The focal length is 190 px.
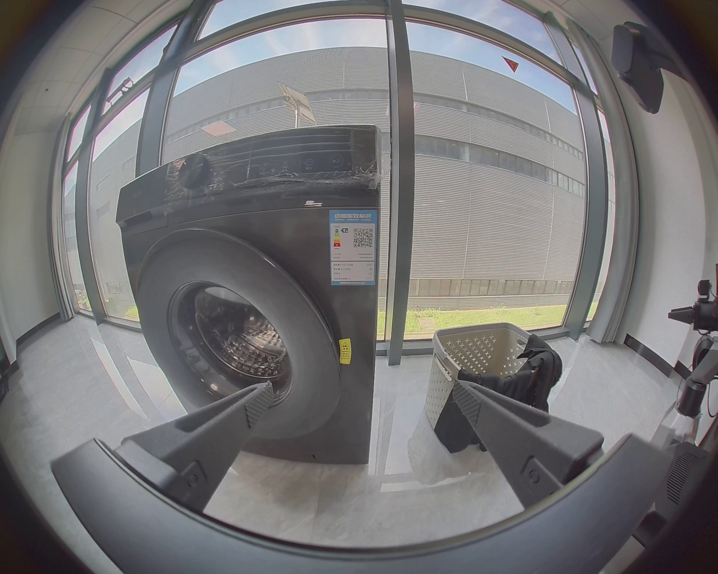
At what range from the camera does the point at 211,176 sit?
23.1cm

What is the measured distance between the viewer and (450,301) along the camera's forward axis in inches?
40.14

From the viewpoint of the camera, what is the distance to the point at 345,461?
0.47m

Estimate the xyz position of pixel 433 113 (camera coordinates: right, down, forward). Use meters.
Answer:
(0.354, -0.813, 0.685)

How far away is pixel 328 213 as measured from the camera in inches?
10.17

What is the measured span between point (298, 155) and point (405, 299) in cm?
72.3

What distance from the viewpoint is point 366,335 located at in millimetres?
320

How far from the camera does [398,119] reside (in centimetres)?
63.2

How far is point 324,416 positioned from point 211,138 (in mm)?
1359

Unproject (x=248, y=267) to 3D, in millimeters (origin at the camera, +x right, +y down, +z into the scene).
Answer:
(-153, -27, 248)

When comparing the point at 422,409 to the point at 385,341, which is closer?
the point at 422,409

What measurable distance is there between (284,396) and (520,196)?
54.41 inches

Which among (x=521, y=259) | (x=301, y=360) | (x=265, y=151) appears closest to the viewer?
(x=265, y=151)

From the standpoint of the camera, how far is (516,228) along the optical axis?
89.0cm

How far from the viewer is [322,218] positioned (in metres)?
0.26

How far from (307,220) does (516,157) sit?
1.24 meters

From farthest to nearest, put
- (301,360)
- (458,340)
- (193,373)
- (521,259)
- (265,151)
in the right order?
1. (521,259)
2. (458,340)
3. (193,373)
4. (301,360)
5. (265,151)

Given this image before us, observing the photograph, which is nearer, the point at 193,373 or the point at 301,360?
the point at 301,360

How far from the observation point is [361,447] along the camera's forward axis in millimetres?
434

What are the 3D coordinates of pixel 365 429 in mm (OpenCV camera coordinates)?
(18, 346, 405)

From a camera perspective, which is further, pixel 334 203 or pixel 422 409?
pixel 422 409

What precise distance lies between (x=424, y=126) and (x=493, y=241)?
688 mm

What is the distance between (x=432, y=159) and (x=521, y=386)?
0.98 m
